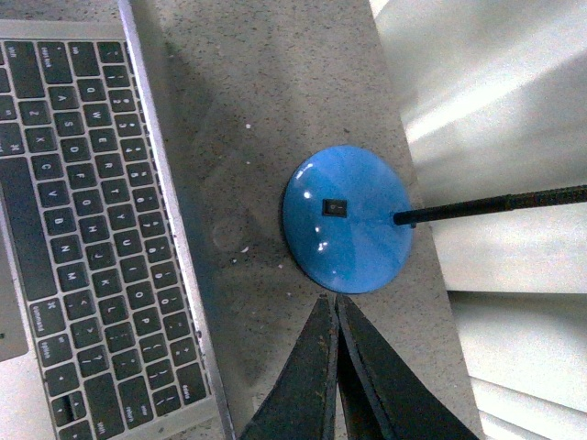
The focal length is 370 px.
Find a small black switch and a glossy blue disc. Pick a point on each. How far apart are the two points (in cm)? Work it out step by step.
Small black switch: at (333, 208), depth ≈ 30.4 cm
Glossy blue disc: at (355, 252), depth ≈ 32.2 cm
Difference across the image ≈ 4.4 cm
Depth difference = 32.2 − 30.4 = 1.8 cm
Straight-line distance = √(difference across the image² + depth difference²) = √(4.4² + 1.8²) = 4.8 cm
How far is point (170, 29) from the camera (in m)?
0.30
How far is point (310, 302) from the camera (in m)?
0.32
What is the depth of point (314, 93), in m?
0.35
